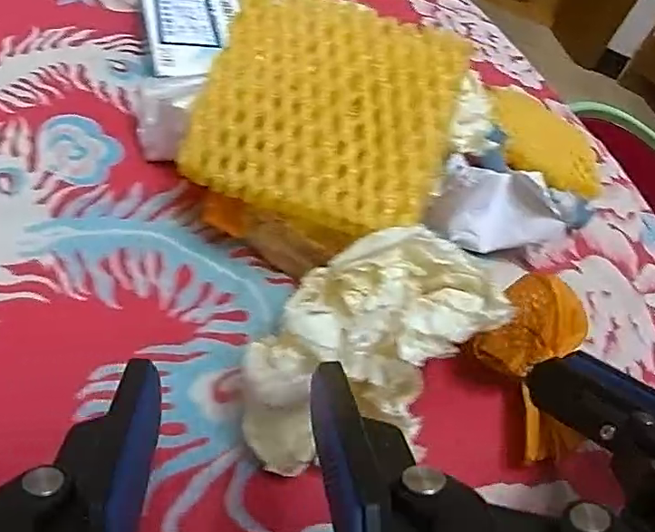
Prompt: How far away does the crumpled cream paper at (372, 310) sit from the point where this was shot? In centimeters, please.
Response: 15 centimeters.

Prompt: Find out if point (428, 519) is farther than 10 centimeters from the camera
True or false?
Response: False.

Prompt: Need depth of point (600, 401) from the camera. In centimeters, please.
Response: 16 centimeters.

